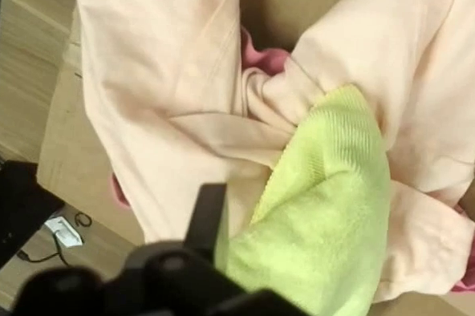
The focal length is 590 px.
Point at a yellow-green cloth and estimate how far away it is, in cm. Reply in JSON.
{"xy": [307, 250], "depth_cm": 29.4}
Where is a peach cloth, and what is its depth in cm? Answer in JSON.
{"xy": [193, 115], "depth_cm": 32.6}
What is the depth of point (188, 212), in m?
0.35
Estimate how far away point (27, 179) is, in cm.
93.2
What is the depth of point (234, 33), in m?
0.32
